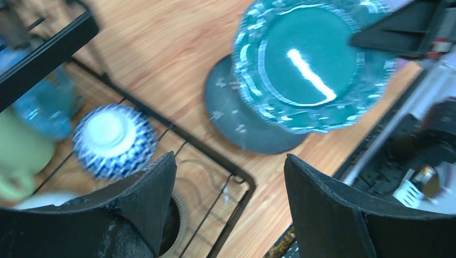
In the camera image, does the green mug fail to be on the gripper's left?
No.

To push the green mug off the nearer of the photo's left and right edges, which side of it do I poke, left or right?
Right.

